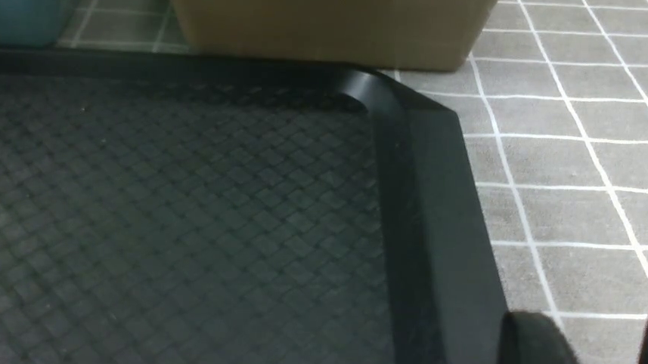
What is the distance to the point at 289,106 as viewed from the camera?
0.353 meters

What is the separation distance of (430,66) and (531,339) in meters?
0.318

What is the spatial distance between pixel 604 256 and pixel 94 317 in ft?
0.689

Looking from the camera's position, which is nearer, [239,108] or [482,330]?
[482,330]

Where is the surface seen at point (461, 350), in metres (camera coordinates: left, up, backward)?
(-0.044, -0.054, -0.220)

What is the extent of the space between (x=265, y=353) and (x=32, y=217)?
0.389 feet

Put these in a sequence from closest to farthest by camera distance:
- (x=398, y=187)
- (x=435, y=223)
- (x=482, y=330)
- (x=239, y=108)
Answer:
(x=482, y=330)
(x=435, y=223)
(x=398, y=187)
(x=239, y=108)

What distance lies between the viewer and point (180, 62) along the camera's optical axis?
0.372m

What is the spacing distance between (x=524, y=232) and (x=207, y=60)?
19.0 cm

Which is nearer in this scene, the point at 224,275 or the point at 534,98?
the point at 224,275

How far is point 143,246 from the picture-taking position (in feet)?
0.917

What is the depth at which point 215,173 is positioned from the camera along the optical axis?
313 millimetres

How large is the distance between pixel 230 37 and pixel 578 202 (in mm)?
207

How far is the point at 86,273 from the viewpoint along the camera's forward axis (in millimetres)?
268

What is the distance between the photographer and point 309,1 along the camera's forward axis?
0.361m

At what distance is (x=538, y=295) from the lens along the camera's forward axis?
27.7 centimetres

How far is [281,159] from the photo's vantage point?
0.322m

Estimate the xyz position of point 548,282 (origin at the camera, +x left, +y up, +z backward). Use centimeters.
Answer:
(-9.3, -4.2, -28.2)

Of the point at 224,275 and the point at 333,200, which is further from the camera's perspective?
the point at 333,200

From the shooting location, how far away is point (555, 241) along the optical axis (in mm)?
301

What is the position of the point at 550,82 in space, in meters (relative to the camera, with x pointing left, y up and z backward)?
(-0.133, 0.058, -0.399)

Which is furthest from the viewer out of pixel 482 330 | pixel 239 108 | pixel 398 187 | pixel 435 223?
pixel 239 108

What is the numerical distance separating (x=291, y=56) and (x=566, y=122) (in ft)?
0.522
